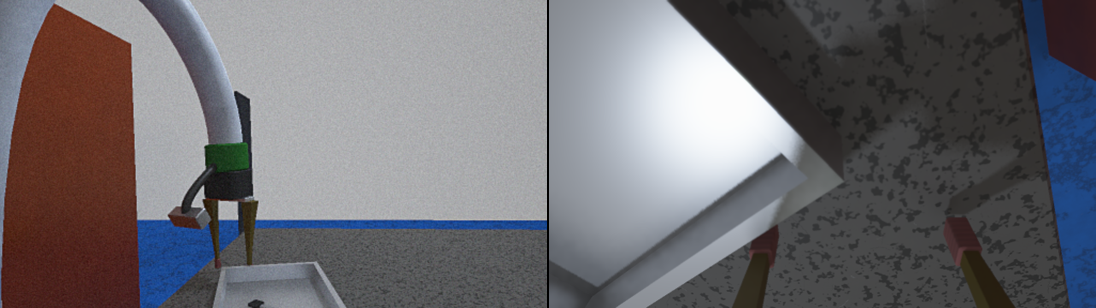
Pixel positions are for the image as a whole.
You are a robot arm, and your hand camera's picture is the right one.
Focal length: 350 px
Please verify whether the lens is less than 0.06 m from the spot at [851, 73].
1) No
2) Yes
1)

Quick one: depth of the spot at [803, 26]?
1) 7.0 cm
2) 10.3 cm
2)

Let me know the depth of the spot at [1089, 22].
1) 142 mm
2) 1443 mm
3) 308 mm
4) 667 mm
4)

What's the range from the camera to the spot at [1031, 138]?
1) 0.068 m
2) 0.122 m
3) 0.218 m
2)

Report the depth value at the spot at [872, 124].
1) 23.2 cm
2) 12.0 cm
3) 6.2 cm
2)

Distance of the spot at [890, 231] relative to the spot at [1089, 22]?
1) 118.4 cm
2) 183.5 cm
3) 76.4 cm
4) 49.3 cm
3)

